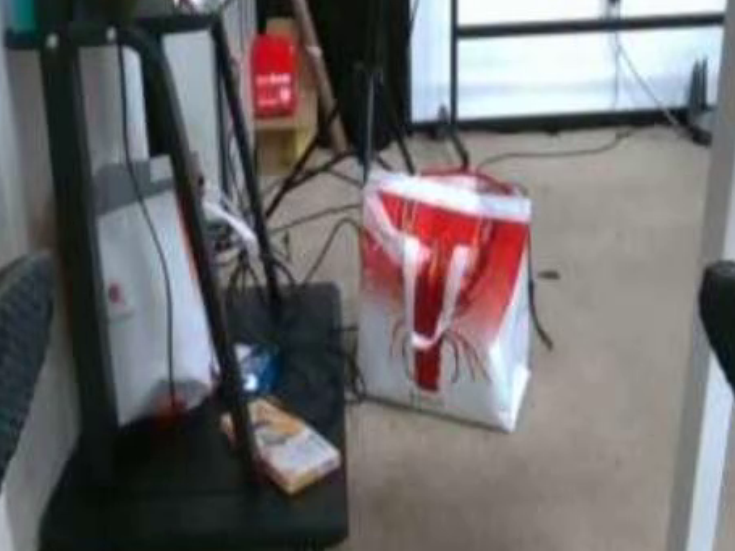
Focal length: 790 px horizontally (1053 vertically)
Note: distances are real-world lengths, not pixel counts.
**Kindly provide the distance between the point at (685, 207) and the point at (304, 76). Round it.**
1.3 meters

**Quick one: depth of the point at (638, 123)? Round it.**
3.1 meters

**From the camera, how far is the point at (304, 76)? Round it.**
2.7 meters

**What is the distance between the camera and the point at (685, 207)? Round it.**
2.3 meters

**Say the depth of the point at (327, 548). Round it.**
1.1 meters

